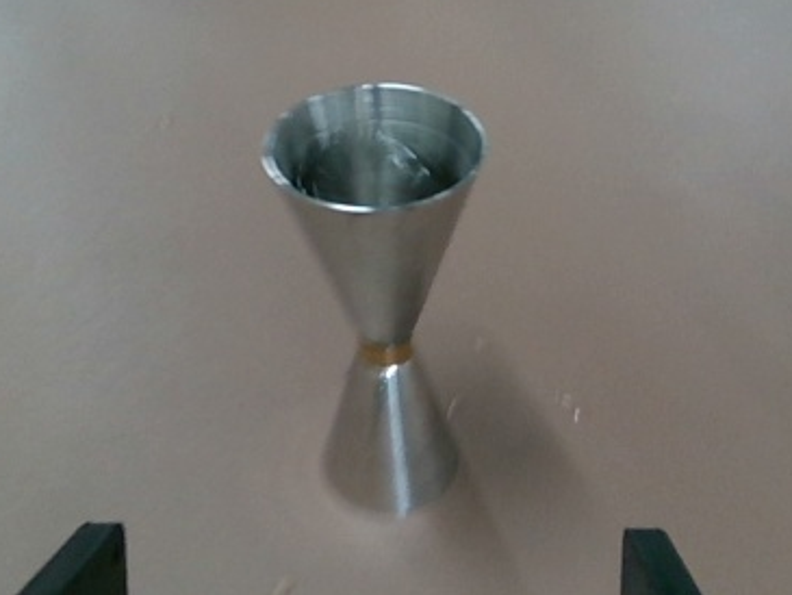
[INFO] the jigger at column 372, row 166 distance from viewpoint: 207 millimetres
[INFO] the jigger lateral position vs fingertips: left 4 millimetres
[INFO] fingers-to-jigger vertical offset, gripper frame: up 72 millimetres
